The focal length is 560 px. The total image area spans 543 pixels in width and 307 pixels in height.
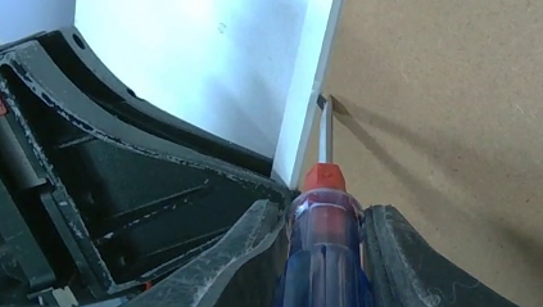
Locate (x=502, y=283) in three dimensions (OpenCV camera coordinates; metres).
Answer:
(0.069, 0.039, 0.160)

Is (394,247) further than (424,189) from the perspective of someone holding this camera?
No

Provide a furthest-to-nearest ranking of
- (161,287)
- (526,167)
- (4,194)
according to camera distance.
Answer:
(4,194) > (526,167) > (161,287)

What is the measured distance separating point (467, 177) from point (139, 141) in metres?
0.121

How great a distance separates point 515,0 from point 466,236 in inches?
2.89

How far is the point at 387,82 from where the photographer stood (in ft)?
0.662

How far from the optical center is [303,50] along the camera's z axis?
0.247 metres

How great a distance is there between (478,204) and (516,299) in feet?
0.099

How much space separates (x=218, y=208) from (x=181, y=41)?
162mm

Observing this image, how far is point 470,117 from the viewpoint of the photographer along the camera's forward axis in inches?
6.61

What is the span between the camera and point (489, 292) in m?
0.084

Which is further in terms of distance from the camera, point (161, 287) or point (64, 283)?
point (64, 283)

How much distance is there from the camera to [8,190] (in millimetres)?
210

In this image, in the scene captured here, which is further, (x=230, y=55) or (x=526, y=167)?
(x=230, y=55)

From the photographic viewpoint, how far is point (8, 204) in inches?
8.26

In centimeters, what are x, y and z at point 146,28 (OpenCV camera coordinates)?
(-8.7, -8.9, 40.7)

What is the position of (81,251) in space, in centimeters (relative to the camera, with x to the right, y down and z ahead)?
(-7.1, 3.7, 22.2)

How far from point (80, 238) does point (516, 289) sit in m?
0.157

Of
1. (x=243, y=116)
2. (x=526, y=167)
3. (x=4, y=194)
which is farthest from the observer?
(x=243, y=116)

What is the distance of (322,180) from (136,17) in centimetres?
31.7

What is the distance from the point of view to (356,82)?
0.712 ft

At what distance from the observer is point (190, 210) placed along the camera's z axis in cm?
22.7

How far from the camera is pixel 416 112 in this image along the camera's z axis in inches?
7.44
